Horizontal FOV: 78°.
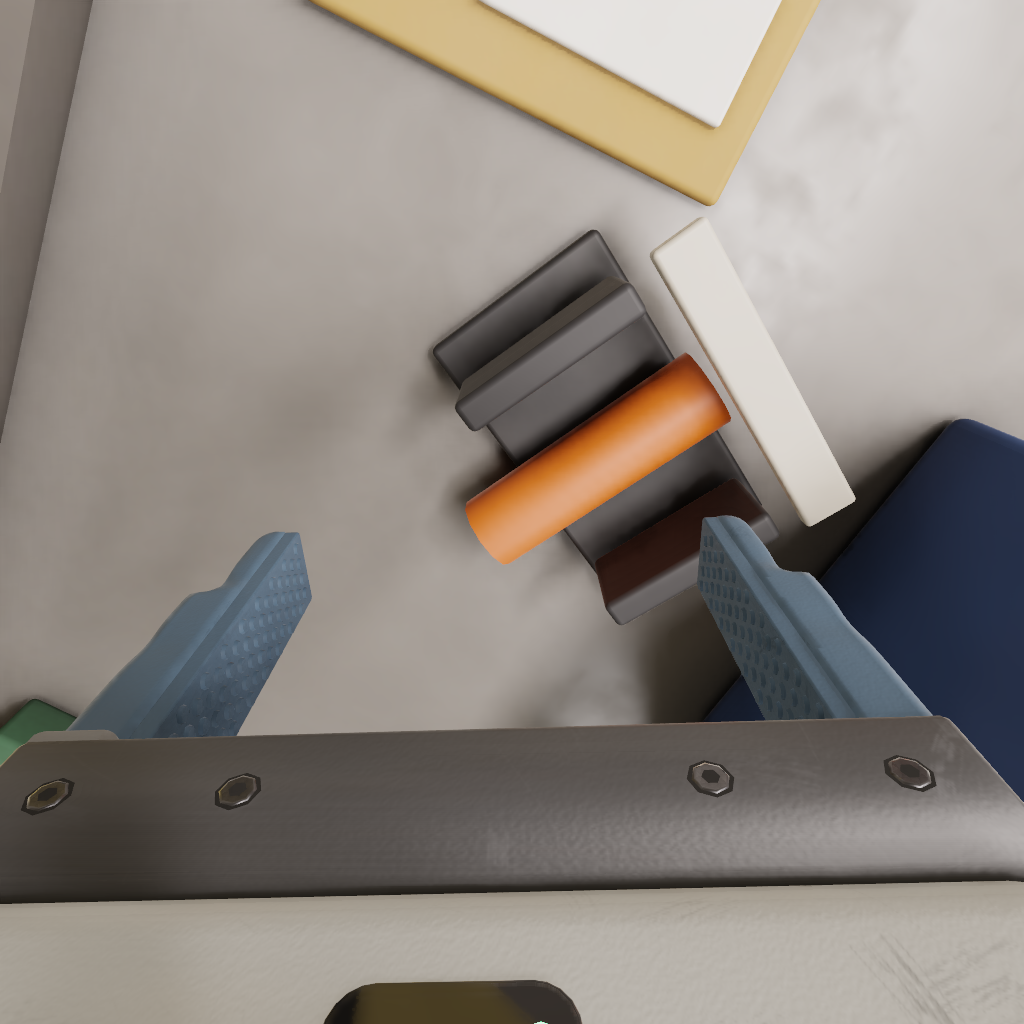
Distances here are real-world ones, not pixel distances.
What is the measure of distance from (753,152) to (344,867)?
301 millimetres

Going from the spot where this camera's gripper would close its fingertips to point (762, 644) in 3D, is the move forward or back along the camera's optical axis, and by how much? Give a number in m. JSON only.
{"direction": "back", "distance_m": 0.045}

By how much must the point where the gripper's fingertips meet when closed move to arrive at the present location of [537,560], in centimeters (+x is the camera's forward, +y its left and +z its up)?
(18.2, -1.7, -1.4)

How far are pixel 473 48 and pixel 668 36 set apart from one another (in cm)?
7.4

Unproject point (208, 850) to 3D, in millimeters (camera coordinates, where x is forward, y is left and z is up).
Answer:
(62, 29, -33)

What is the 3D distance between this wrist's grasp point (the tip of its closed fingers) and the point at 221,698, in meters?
0.073

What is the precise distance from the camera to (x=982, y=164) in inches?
10.57

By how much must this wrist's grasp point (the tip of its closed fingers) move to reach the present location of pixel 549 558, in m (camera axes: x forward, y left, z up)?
(0.181, -0.023, -0.013)

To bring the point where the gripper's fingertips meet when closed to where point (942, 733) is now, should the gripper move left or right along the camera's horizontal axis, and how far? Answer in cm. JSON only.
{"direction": "right", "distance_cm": 5.1}

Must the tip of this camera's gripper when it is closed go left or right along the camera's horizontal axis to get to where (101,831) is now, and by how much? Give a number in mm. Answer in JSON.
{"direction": "left", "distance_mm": 39}

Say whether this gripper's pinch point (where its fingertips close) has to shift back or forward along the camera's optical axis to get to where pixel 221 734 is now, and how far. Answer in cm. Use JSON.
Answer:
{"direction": "back", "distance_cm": 4.8}

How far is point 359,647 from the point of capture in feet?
1.210

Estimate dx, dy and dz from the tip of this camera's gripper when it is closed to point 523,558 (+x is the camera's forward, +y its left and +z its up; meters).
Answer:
(0.182, -0.009, -0.013)

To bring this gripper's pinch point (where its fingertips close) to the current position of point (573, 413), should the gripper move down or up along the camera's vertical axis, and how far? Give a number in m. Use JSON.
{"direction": "up", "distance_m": 0.058}

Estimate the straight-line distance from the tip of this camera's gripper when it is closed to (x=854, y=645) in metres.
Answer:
0.083

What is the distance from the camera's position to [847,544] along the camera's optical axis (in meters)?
0.341

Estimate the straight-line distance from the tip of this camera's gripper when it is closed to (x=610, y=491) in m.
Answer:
0.129

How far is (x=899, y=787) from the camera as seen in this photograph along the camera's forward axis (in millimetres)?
65

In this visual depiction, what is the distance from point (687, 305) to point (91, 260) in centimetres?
26.1

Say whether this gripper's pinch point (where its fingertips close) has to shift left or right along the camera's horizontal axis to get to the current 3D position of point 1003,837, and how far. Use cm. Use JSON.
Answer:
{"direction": "right", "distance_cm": 4.9}
